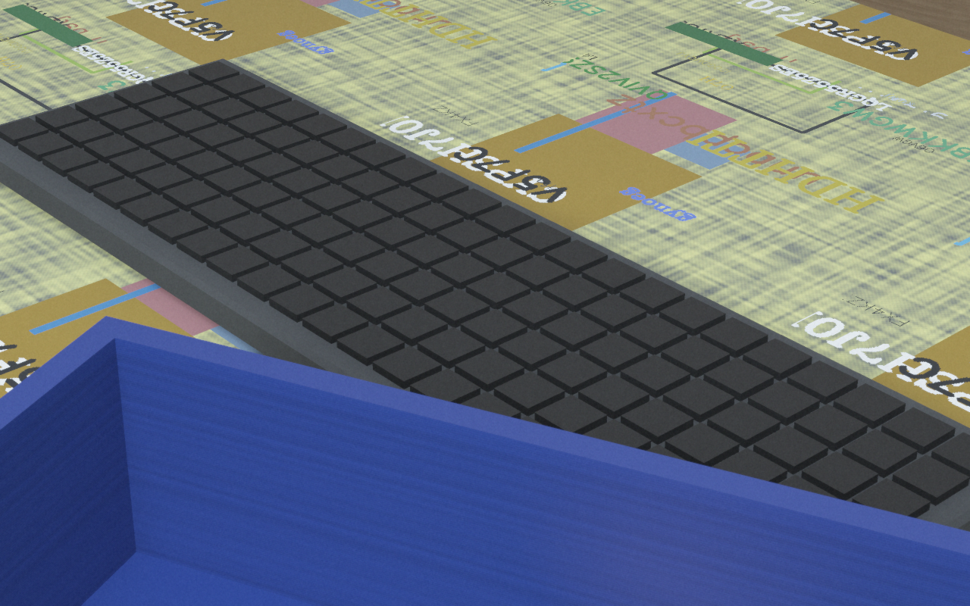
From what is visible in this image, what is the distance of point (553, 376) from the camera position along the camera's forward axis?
2.025 ft

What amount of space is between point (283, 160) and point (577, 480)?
0.317 m

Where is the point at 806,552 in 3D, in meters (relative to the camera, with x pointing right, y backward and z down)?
(0.077, -0.457, 0.060)

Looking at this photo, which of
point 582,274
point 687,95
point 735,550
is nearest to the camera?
point 735,550

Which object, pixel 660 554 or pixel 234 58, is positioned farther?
pixel 234 58

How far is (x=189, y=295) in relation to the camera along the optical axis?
2.243 feet

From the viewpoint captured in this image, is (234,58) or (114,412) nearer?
(114,412)

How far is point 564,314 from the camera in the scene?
0.656 m

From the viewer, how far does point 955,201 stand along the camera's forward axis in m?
0.770

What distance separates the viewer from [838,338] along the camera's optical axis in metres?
0.674

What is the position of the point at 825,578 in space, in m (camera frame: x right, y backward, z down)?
(0.081, -0.458, 0.066)

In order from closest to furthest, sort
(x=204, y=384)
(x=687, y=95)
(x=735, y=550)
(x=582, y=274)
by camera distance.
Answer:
(x=735, y=550) → (x=204, y=384) → (x=582, y=274) → (x=687, y=95)

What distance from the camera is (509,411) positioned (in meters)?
0.598

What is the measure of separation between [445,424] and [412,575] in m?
0.052

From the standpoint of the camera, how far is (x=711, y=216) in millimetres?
757

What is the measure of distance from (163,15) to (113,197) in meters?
0.240

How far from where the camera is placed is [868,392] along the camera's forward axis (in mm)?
610

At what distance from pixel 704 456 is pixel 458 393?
8.2 cm

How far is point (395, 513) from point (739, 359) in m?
0.165

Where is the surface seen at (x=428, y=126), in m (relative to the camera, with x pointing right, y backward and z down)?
(-0.024, -0.830, -0.076)

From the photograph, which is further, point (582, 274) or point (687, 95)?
point (687, 95)

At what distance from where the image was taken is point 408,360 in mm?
625

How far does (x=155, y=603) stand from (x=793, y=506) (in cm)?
18.7
